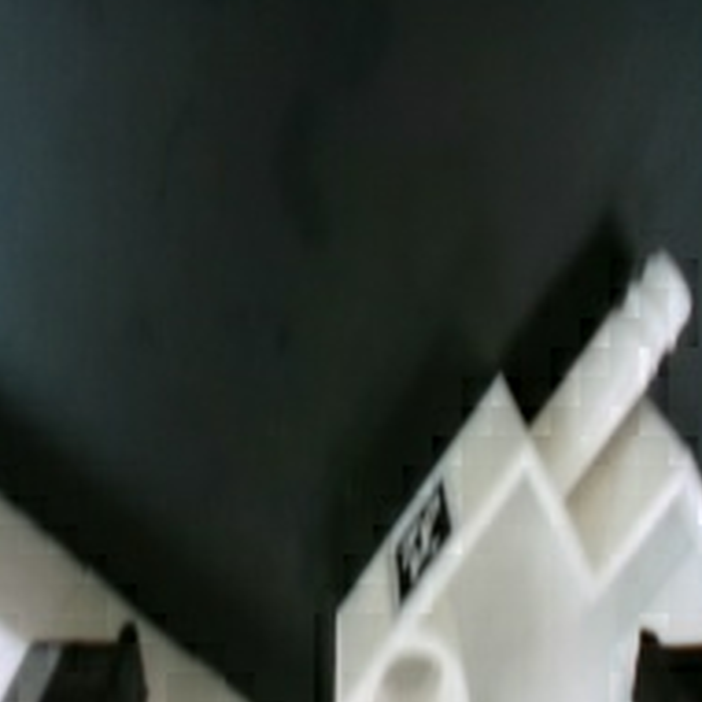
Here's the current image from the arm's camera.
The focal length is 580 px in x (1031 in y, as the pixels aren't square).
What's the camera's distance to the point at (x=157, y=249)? ~6.9 inches.
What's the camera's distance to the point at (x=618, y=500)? ~6.7 inches.
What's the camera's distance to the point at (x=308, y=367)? ~7.2 inches.
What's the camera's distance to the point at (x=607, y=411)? ~6.5 inches.
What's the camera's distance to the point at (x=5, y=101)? ~6.6 inches.
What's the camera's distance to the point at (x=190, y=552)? ~7.6 inches.
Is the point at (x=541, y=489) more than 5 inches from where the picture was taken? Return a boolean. True
